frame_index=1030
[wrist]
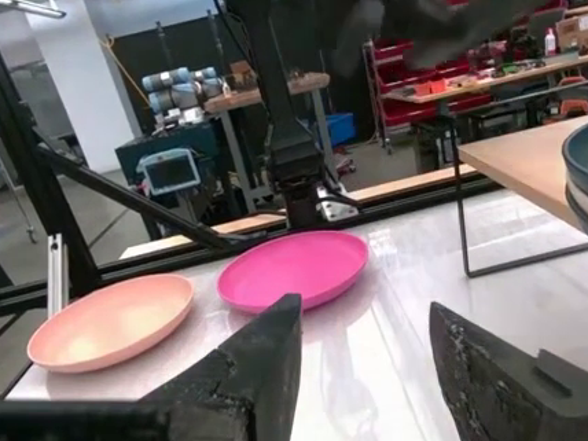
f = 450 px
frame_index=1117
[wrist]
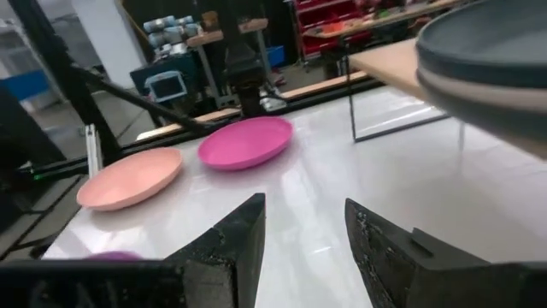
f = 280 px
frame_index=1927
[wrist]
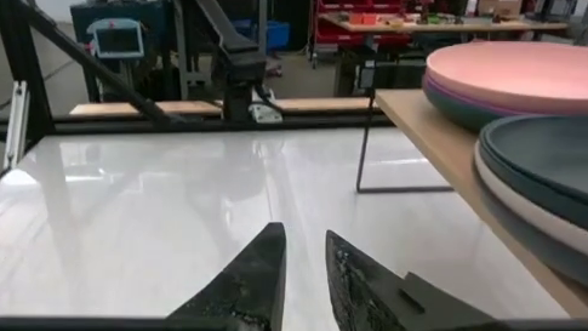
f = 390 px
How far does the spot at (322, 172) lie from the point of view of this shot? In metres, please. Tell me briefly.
0.61m.

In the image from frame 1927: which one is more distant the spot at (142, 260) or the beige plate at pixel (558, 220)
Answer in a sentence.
I'd go with the spot at (142, 260).

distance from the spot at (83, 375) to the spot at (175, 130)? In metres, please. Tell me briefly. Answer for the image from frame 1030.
Straight line: 2.24m.

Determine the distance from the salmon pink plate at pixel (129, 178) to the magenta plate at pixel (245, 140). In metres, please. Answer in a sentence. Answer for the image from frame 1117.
They're about 0.25m apart.

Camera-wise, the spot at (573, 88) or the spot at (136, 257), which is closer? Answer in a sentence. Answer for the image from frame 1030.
The spot at (136, 257) is nearer the lens.

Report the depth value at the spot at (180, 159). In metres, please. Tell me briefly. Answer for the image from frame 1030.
2.54m, roughly.

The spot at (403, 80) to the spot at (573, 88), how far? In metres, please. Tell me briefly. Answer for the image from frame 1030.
Just about 1.37m.

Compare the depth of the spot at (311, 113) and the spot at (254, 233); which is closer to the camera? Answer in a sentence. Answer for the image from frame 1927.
I'd say the spot at (254, 233).

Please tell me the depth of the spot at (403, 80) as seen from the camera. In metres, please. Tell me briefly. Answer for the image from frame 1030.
Somewhere near 3.67m.

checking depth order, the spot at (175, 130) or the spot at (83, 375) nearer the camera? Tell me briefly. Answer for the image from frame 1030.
The spot at (83, 375).

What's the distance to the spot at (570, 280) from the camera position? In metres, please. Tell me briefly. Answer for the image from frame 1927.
Approximately 0.20m.

